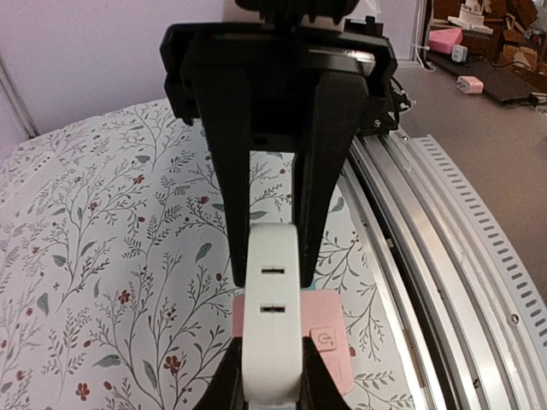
Query: Is the camera more than 4.6 cm away from the plug at (273, 325)?
Result: yes
Query: Does the pink block at (329, 342) lie farther from the camera than the spot at pixel (435, 271)?
Result: no
Query: Checking: how far is the spot at pixel (198, 35) from my camera right now in centimeters?
Result: The depth is 10.1 cm.
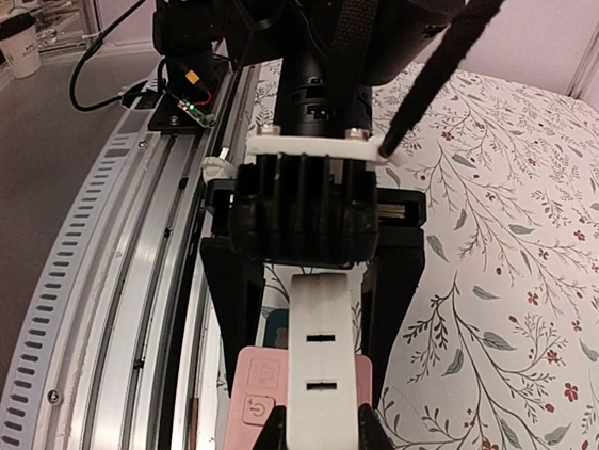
Query: Is the camera more than 10 cm away from the spot at pixel (185, 435)?
Result: yes
Query: Does the pink block at (254, 406) lie farther from the camera than the spot at pixel (151, 388)?
Result: no
Query: Checking: how far is the spot at pixel (237, 405) from my camera right now in centimeters?
Result: The depth is 13.3 cm.
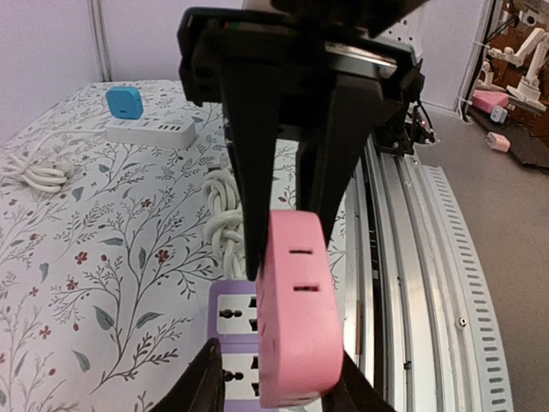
Query: Is the camera more than 84 cm away from the white power strip at (150, 132)?
Result: no
Query: Does the spot at pixel (439, 272) lie farther from the camera than the spot at pixel (290, 63)?
Result: yes
Query: Checking: how far is the spot at pixel (380, 334) from my camera right now in centimeters?
Result: The depth is 24.3 cm.
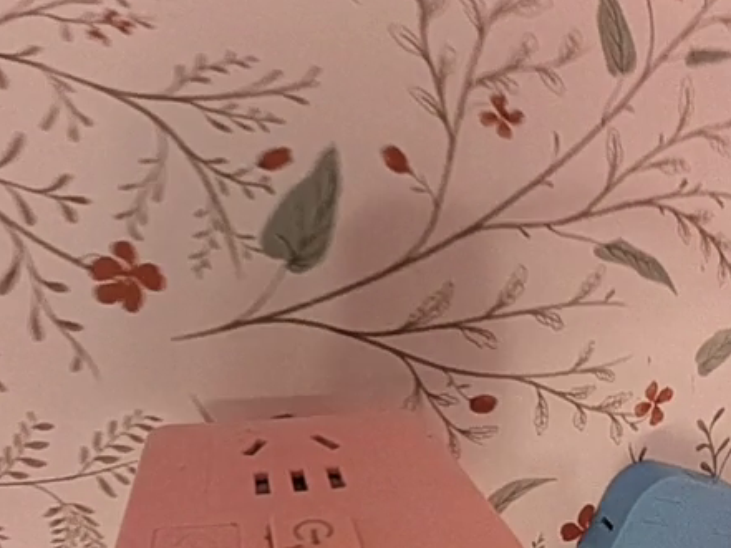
Query: Is the camera more than 20 cm away from the pink cube plug at (312, 530)?
Result: no
Query: Does the spot at pixel (599, 464) lie farther from the camera than the spot at pixel (17, 464)?
Result: yes
Query: Checking: how far is the spot at pixel (711, 237) from my camera right now in centimeters?
Result: The depth is 16.4 cm.
